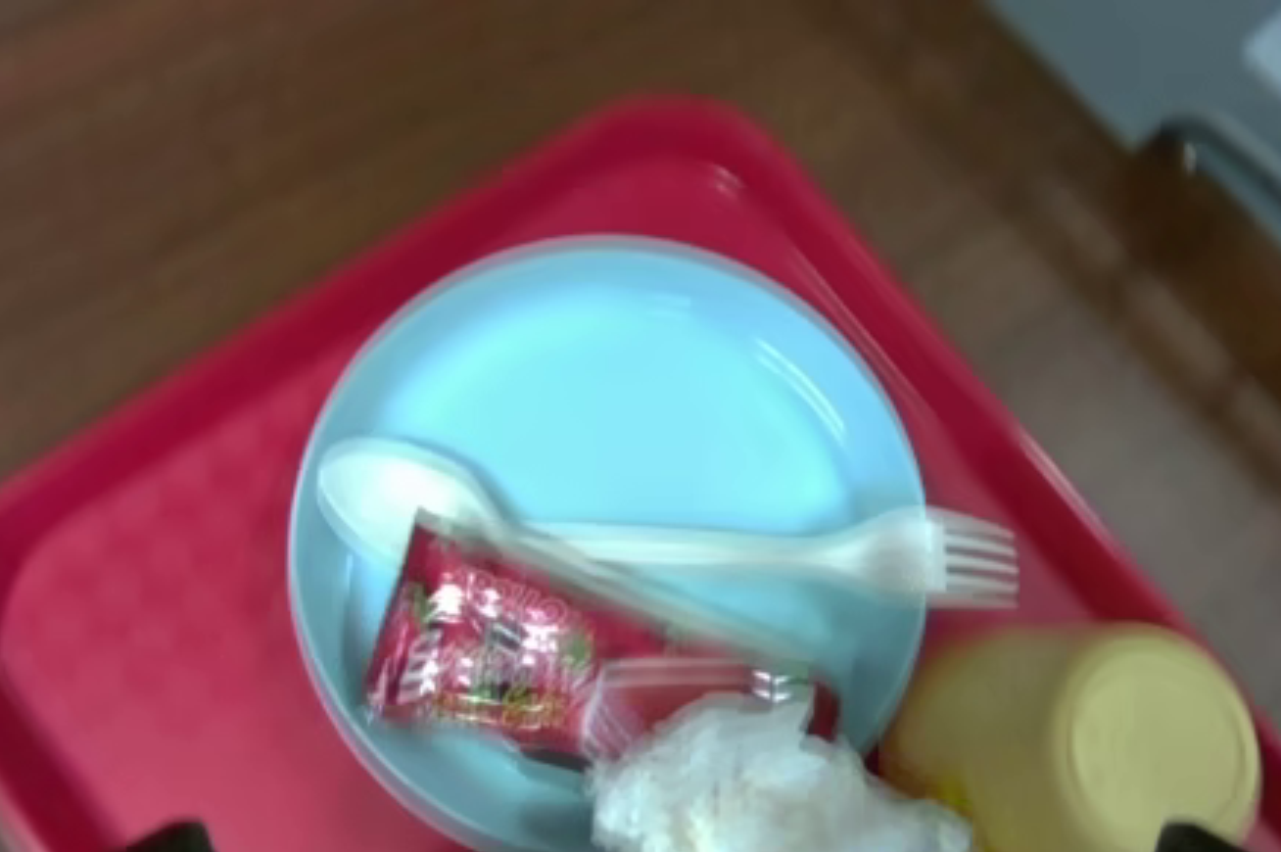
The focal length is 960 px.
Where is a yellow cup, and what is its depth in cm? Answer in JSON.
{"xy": [1079, 724], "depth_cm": 21.5}
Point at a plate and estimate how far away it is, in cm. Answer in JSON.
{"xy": [636, 383], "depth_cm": 30.5}
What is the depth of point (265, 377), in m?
0.29
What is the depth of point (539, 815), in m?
0.27
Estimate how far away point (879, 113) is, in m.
0.35
